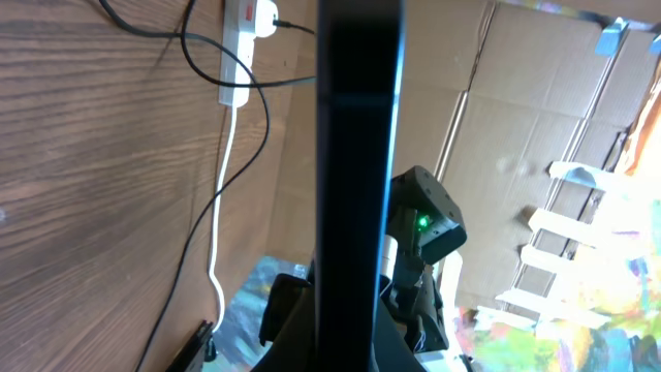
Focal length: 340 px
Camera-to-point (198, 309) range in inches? 23.5
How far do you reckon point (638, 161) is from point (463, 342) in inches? 28.0
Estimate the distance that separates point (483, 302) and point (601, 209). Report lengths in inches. 16.3
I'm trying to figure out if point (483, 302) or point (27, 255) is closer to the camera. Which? point (27, 255)
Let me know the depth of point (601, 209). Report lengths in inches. 35.6
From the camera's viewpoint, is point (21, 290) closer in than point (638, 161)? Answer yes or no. yes
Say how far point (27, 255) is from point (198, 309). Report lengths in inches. 15.6
